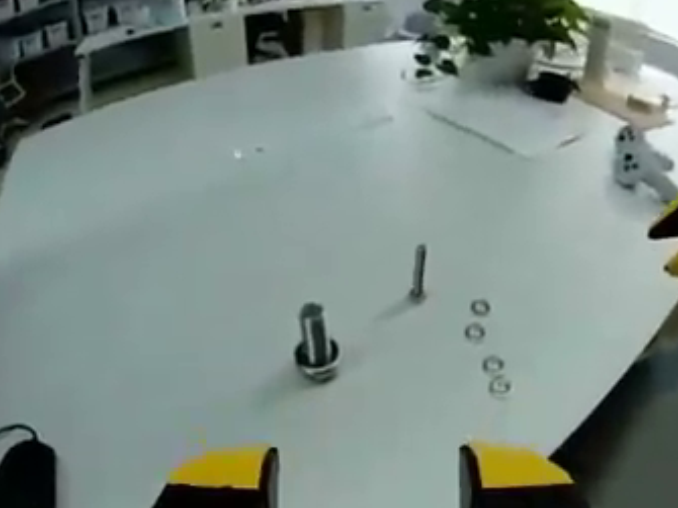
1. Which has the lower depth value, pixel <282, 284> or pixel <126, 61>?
pixel <282, 284>
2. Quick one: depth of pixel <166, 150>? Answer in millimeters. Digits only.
705
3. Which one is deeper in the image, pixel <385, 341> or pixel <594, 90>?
pixel <594, 90>
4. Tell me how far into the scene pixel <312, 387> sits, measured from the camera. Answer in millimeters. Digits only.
329
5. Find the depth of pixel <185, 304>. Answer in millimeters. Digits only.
405
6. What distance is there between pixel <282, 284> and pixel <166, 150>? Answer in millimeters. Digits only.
433
